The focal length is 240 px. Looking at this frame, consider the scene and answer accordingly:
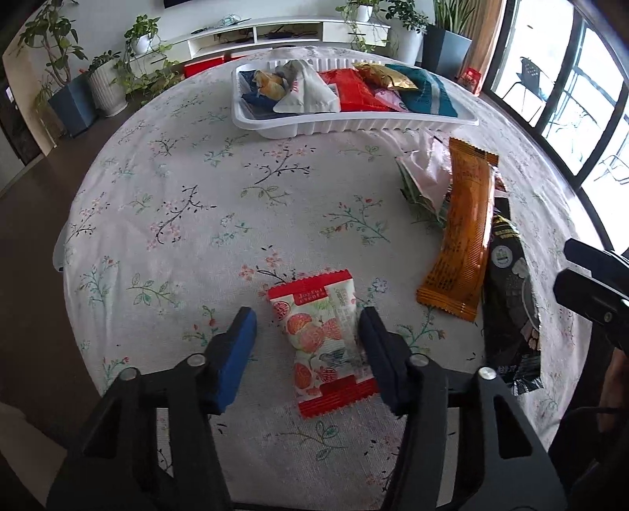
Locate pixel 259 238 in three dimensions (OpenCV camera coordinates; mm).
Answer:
(-31, -9, 154)

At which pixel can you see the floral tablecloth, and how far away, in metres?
[189, 204], 0.169 metres

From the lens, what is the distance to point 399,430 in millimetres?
93

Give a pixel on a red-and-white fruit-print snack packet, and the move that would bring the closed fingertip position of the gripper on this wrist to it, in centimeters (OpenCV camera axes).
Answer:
(324,346), offset (0.9, 1.0, -2.3)

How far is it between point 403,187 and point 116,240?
0.766 feet

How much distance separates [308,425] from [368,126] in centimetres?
24.3

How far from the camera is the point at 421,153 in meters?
0.15

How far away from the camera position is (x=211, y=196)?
0.566 ft

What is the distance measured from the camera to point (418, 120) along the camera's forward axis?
19.9 cm

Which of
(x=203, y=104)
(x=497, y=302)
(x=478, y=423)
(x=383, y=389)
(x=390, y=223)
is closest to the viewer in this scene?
(x=478, y=423)

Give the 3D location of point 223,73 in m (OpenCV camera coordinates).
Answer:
(-0.148, -0.314, 0.324)

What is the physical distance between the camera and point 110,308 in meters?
0.12

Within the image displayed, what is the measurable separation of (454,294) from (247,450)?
14.5 centimetres

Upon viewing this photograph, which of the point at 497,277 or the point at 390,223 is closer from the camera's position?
the point at 497,277

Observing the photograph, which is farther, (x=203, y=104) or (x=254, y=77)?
(x=203, y=104)

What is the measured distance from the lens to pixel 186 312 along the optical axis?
12.7cm

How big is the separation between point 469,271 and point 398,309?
0.162 ft

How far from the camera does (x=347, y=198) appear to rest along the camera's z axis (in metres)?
0.17

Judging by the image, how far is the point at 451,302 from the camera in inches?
4.92
